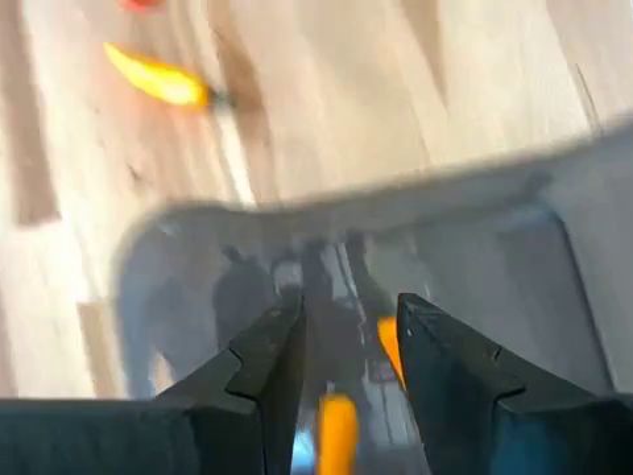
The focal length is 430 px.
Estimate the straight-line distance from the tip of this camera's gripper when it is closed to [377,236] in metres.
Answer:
0.096

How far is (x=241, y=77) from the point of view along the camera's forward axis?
0.210 meters

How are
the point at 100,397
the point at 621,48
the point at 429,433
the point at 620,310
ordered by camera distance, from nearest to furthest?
the point at 429,433
the point at 100,397
the point at 620,310
the point at 621,48

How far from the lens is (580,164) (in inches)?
8.45

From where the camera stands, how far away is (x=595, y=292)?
20.5cm

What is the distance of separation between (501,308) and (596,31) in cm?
15.9

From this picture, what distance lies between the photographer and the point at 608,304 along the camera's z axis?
204 millimetres

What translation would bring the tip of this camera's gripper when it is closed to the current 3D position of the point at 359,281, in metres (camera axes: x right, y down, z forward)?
(0.010, 0.000, 0.089)

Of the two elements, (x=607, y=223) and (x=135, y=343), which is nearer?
(x=135, y=343)

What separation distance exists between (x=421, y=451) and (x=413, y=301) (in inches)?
4.76

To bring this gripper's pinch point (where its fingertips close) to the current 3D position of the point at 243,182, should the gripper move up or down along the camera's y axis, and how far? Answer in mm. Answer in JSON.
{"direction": "up", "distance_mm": 46}

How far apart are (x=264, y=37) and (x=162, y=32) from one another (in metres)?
0.050

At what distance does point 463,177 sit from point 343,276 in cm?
7.7

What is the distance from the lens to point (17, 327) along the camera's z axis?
0.185m

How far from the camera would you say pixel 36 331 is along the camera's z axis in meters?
0.186

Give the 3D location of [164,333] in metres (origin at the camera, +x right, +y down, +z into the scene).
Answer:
(-0.068, 0.043, 0.189)

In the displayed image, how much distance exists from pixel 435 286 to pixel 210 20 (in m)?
0.172

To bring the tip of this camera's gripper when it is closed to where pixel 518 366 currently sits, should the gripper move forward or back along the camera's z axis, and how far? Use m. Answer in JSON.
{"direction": "back", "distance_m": 0.042}

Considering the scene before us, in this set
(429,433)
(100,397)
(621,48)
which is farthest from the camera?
(621,48)

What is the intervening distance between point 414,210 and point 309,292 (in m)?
0.064

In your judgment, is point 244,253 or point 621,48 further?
point 621,48

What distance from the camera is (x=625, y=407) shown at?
3.8 centimetres

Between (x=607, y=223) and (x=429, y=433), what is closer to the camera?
(x=429, y=433)

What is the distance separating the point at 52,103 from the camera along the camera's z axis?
7.94 inches

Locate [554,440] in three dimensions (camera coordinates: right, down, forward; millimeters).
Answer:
(27, 23, 47)

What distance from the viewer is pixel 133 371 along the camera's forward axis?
0.186 meters

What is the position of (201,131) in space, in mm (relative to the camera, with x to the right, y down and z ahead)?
(-55, -51, 205)
